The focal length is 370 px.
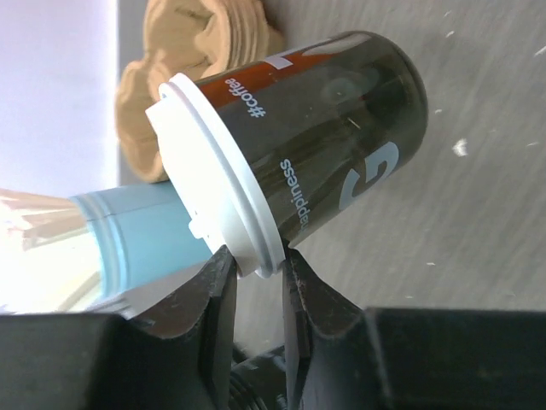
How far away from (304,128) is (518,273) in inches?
7.17

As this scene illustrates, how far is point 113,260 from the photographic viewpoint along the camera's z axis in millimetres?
322

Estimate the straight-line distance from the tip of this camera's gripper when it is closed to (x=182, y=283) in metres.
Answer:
0.434

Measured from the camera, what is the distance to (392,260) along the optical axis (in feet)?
0.928

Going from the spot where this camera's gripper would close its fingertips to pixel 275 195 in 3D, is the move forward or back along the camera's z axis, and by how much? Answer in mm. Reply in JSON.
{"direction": "back", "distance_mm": 33}

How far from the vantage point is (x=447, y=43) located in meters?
0.223

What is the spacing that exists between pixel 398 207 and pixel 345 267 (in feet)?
0.253

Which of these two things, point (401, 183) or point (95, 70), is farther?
point (95, 70)

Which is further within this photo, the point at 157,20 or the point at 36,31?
the point at 36,31

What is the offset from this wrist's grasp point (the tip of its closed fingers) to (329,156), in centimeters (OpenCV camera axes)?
(2.5, -3.5, -2.2)

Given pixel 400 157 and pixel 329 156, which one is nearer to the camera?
pixel 329 156

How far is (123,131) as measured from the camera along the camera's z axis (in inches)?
15.49

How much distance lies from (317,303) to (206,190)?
0.055 m

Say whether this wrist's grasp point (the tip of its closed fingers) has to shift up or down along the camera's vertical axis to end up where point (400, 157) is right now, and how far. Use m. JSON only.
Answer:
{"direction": "up", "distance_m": 0.038}

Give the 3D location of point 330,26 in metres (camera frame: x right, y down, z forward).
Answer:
(0.043, -0.134, 0.277)

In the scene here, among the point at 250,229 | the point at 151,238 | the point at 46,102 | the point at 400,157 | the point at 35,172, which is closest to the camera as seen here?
the point at 250,229

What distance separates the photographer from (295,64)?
0.443 ft

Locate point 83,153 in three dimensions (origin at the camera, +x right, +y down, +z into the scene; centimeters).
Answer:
(-33.2, -9.0, 63.4)

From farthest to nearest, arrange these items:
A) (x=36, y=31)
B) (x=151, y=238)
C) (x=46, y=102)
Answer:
(x=46, y=102), (x=36, y=31), (x=151, y=238)

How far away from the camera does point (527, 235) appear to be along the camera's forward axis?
215mm

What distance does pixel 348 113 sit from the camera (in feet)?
0.433

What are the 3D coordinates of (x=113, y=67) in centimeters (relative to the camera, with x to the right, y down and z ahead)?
(-25.6, -22.0, 58.2)

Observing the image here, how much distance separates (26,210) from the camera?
11.07 inches

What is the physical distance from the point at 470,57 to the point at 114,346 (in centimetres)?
24.5

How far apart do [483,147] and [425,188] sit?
45mm

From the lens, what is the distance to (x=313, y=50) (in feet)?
0.476

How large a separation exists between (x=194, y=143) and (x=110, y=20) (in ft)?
1.795
